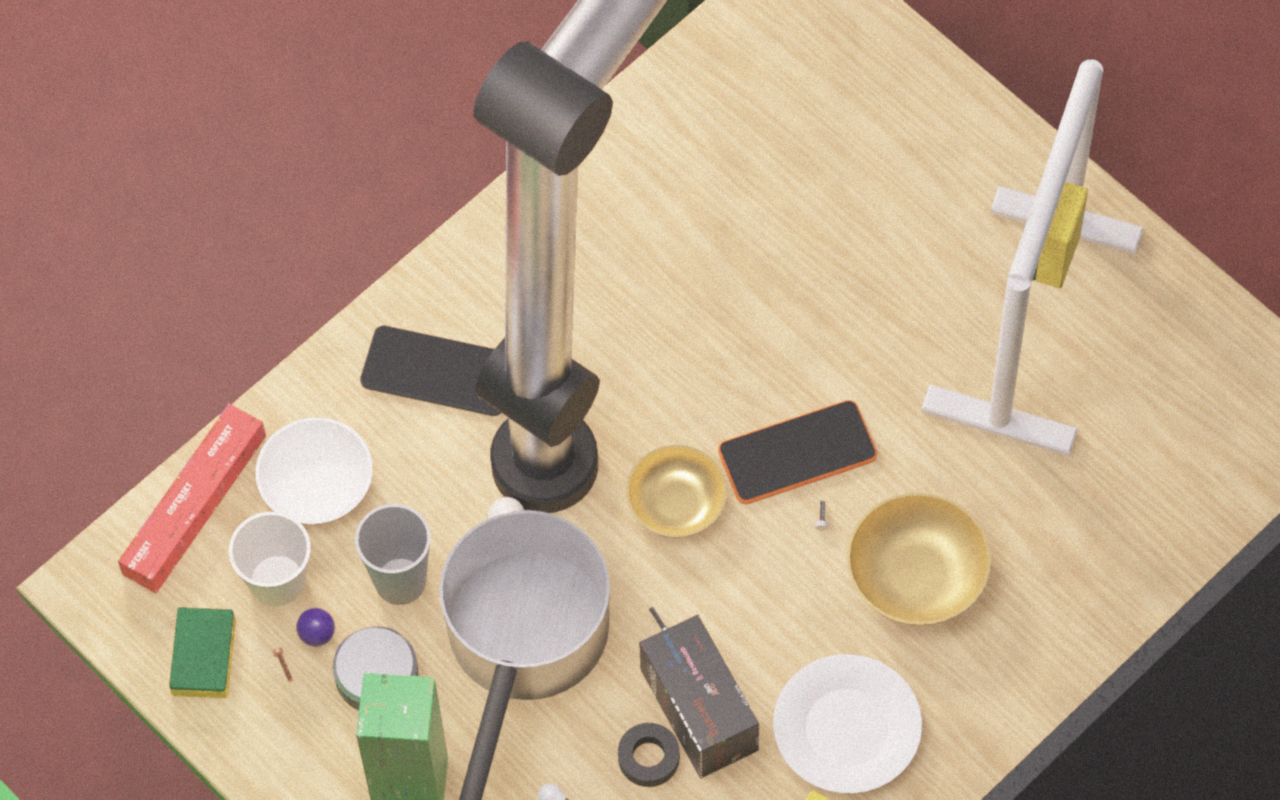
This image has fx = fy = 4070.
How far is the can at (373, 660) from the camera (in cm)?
412.0
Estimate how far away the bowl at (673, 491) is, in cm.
419.2
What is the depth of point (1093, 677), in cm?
411.2
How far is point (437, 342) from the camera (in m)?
4.281
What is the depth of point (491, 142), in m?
5.389
